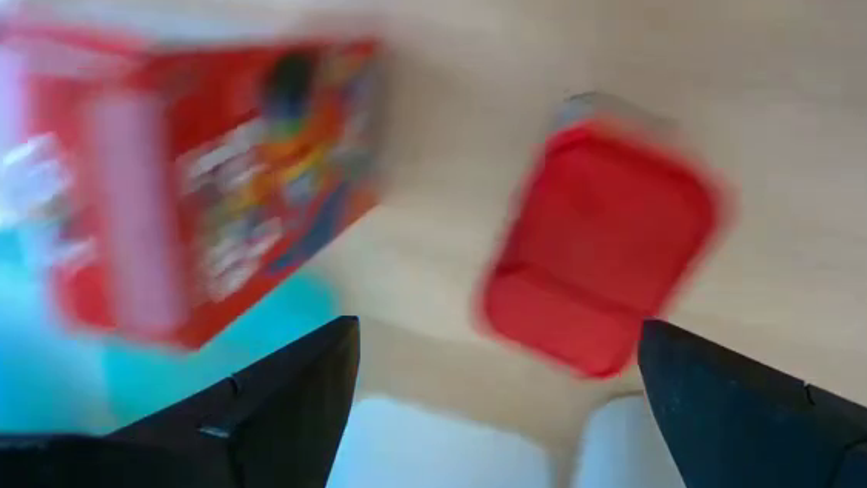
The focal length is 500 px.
- The red-capped spice jar near (x=601, y=251) — how wide is it in reality in cm?
= 4.5
- If I'm looking through this camera, how far away is the red-capped spice jar near (x=601, y=251) in cm?
= 12.6
- Give the depth of the red box near (x=185, y=171) relative to the camera. Give it in cm.
= 11.1
